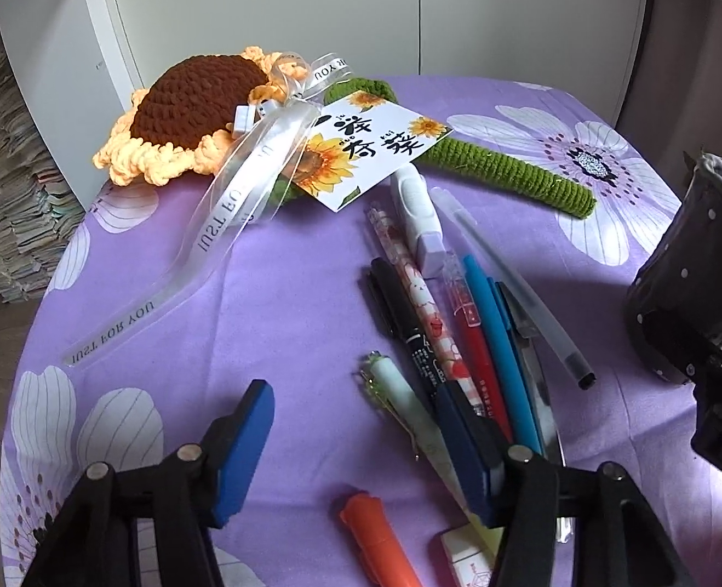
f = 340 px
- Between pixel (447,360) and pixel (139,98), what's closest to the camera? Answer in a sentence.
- Of pixel (447,360) and pixel (139,98), the camera is closer to pixel (447,360).
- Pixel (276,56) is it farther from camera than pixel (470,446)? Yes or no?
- yes
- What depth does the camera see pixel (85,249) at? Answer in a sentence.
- Looking through the camera, pixel (85,249) is about 20.8 cm away.
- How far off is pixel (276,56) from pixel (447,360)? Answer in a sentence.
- The segment joining pixel (447,360) and pixel (276,56) has a length of 31.1 cm.
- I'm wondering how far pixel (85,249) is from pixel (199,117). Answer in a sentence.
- Pixel (199,117) and pixel (85,249) are 14.4 cm apart.
